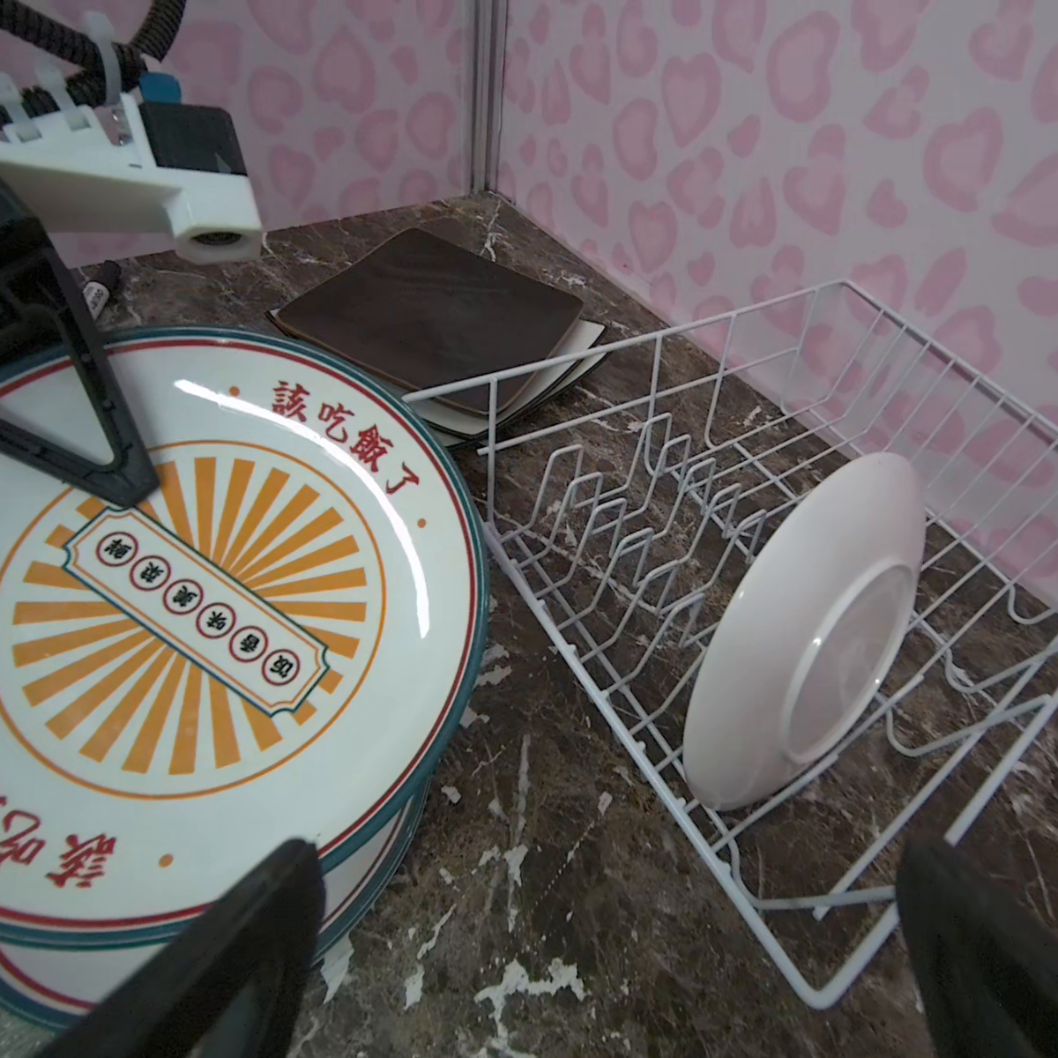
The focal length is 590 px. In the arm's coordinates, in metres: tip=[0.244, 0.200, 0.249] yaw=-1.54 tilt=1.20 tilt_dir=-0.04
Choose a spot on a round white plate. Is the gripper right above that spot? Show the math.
Round white plate: pixel (803, 648)
Going straight down, the gripper lands at: (504, 1017)
Offset right in the picture ≈ 0.108 m
Offset up in the picture ≈ 0.110 m
Picture right, in the arm's axes = (cos(yaw), sin(yaw)) = (cos(-1.54), sin(-1.54)) = (0.031, -1.000)
Picture up, in the arm's axes = (-sin(yaw), cos(yaw)) = (1.000, 0.031)
Move = offset right × picture right + offset up × picture up = 0.108 × (0.031, -1.000) + 0.110 × (1.000, 0.031) = (0.113, -0.105) m
Goal = tip + move = (0.244, 0.200) + (0.113, -0.105) = (0.357, 0.095) m
Length of the move = √(0.113² + (-0.105)²) = 0.154 m
Lined up (within 0.02 m)? 0.154 ≥ 0.02, so no
